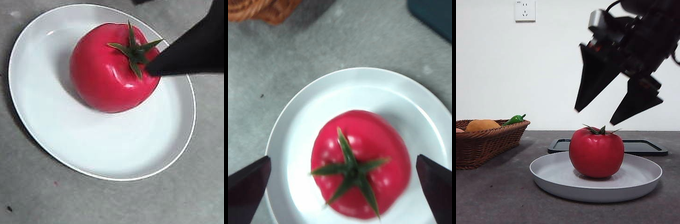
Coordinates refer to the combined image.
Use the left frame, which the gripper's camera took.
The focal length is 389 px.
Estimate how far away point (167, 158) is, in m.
0.381
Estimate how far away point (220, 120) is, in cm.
44.3
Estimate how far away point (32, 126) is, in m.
0.339
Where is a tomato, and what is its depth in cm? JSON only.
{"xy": [110, 67], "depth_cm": 32.2}
